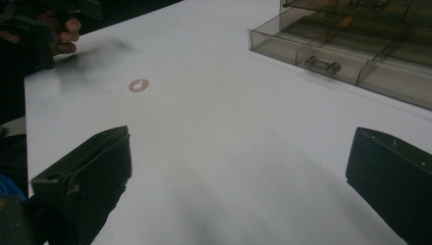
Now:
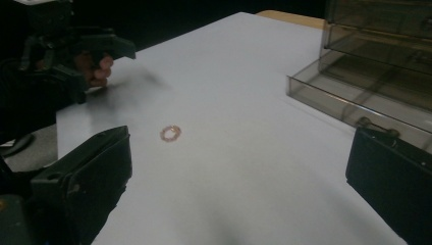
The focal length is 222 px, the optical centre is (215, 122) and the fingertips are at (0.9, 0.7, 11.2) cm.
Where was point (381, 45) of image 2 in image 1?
out of view
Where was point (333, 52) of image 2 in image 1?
[292, 9]
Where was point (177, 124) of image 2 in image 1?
[145, 78]
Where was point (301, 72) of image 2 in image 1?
[261, 26]
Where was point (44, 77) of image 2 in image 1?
[5, 27]
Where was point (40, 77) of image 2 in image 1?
[1, 27]
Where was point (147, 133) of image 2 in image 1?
[115, 86]
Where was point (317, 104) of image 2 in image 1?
[275, 54]
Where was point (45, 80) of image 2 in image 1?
[7, 33]
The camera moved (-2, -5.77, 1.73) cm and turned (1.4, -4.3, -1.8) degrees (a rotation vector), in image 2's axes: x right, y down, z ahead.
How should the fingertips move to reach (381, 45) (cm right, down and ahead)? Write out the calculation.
In image 1: out of view, so can't triangulate
Estimated depth ≈ 24.1 cm
Right of the camera ≈ 18.2 cm
Down from the camera ≈ -8.4 cm
Offset = (right, down, depth) − fingertips = (18.2, -8.4, 24.1) − (0.9, 0.7, 11.2) = (17.3, -9.1, 12.9) cm
Is that point where the fingertips would close? no
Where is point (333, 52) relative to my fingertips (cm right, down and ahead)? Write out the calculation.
In image 1: (292, 9)
Lens distortion: small
Without the rotation = (292, 9) rotated by (-1.4, 4.3, 1.8) degrees = (314, 15)
Parallax in y = 15 − 52 = -37 px
Pixels from centre = 15 − 122 = -107 px
Depth = (focal length × move down − pixels from centre × move ahead) / parallax = (222 × (-5.77) − (-107) × 1.73) / (-37) = (-1280.94 − (-185.11)) / (-37) = -1095.83 / (-37) = 29.6 cm
Right of the camera = (x − centre x) × depth / focal length = (333 − 215) × 29.6 / 222 = 15.7 cm
Down from the camera = (y − centre y) × depth / focal length = (52 − 122) × 29.6 / 222 = -9.3 cm
Offset = (right, down, depth) − fingertips = (15.7, -9.3, 29.6) − (0.9, 0.7, 11.2) = (14.8, -10.0, 18.4) cm
Is that point where the fingertips would close? no
